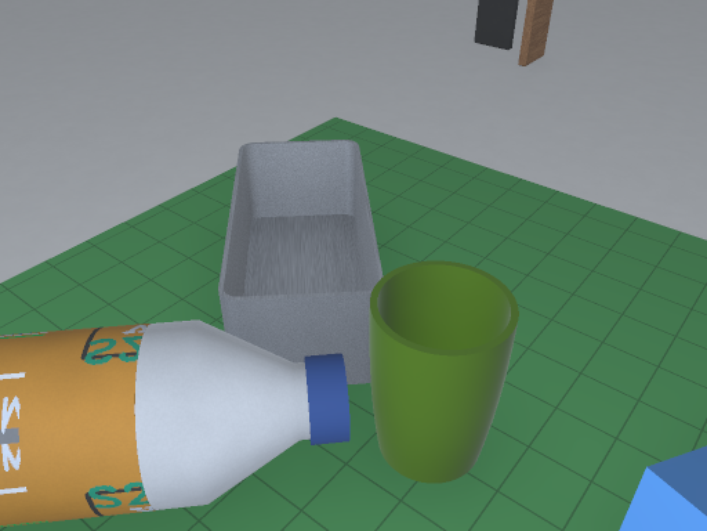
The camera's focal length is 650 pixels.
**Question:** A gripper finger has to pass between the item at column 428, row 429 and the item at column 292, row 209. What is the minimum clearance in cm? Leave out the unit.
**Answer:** 1.3

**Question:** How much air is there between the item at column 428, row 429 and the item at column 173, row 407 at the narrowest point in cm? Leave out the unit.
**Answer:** 0.9

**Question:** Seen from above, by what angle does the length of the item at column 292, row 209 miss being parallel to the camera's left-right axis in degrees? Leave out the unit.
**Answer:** 86

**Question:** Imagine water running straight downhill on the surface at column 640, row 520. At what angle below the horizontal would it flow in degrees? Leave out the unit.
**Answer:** 90

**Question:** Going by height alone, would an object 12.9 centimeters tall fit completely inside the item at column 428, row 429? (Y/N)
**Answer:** N

